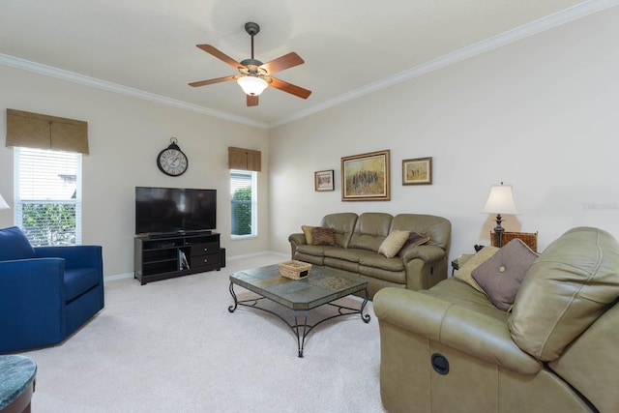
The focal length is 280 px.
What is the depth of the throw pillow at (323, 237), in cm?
426.6
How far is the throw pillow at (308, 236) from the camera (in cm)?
432.8
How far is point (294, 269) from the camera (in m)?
2.810
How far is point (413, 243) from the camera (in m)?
3.297
